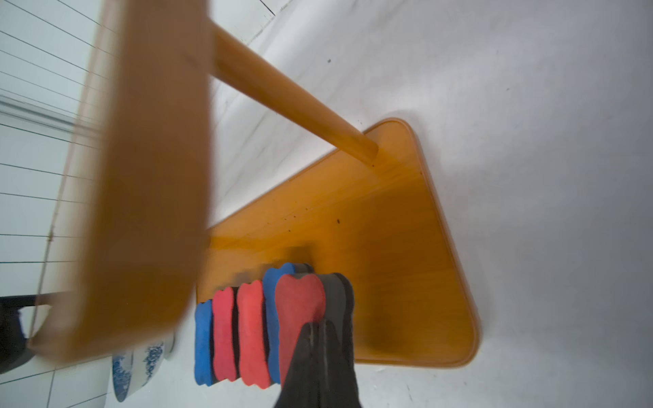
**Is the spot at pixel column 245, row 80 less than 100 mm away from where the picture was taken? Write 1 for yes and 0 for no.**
1

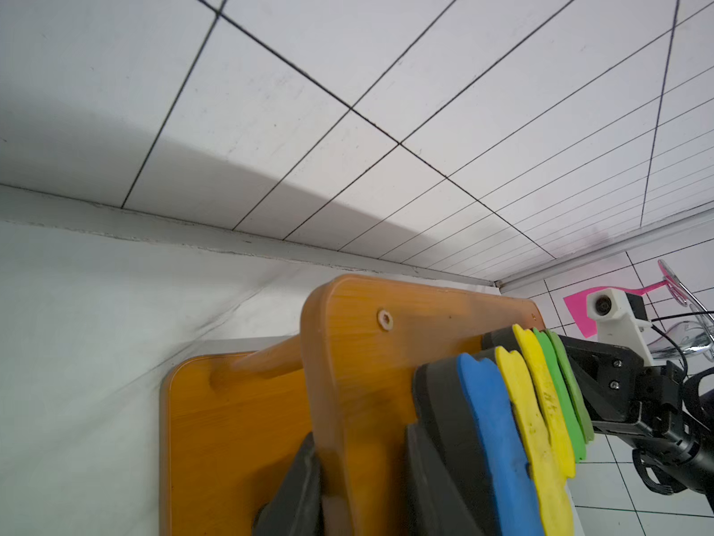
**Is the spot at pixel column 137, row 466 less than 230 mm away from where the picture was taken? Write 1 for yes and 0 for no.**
1

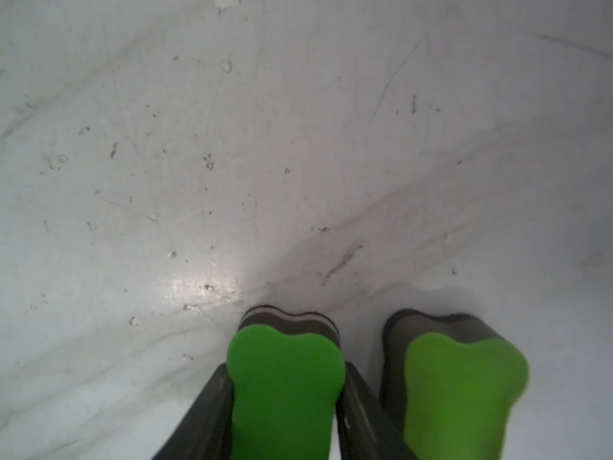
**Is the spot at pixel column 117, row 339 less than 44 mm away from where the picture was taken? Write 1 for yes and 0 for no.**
0

